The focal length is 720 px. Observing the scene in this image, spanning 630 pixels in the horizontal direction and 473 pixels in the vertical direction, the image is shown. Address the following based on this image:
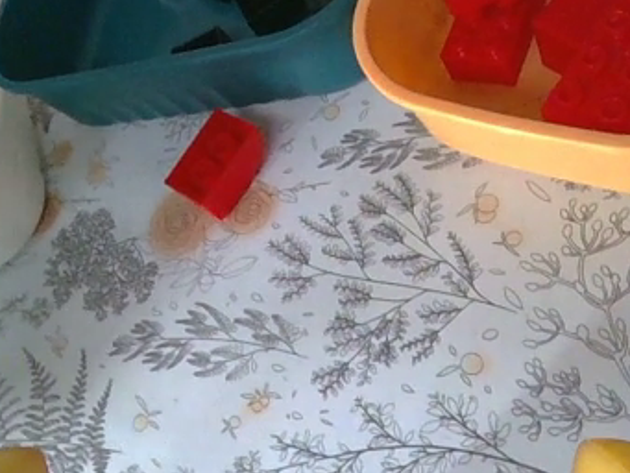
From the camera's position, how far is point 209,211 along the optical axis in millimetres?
356

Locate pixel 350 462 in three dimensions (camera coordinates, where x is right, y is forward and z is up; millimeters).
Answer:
(14, 295, -91)

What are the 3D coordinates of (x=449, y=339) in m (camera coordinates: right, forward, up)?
(0.055, 0.297, -0.042)

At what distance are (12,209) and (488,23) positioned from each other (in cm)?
27.3

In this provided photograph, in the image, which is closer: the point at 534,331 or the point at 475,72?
the point at 534,331

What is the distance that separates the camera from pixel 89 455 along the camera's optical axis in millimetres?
350

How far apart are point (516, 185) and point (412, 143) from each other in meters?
0.06

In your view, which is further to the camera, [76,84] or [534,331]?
[76,84]

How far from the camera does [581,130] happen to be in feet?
0.77

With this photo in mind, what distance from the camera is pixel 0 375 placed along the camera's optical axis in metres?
0.40

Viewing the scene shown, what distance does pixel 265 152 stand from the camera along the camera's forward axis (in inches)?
14.80

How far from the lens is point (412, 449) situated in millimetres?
286

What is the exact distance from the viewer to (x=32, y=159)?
1.399 ft

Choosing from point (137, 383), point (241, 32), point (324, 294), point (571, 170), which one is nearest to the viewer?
point (571, 170)

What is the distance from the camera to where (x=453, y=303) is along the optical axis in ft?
0.99

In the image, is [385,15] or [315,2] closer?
[385,15]

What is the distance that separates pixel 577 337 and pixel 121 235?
24.3 centimetres

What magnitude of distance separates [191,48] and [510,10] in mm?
177

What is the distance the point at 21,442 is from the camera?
0.37 m

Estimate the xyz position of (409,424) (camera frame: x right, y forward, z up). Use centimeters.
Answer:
(3.7, 29.1, -7.4)

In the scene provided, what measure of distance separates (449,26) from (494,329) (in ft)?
0.48

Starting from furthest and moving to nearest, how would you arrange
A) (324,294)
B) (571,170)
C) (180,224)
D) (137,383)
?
(180,224)
(137,383)
(324,294)
(571,170)

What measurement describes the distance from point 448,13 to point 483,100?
0.05m
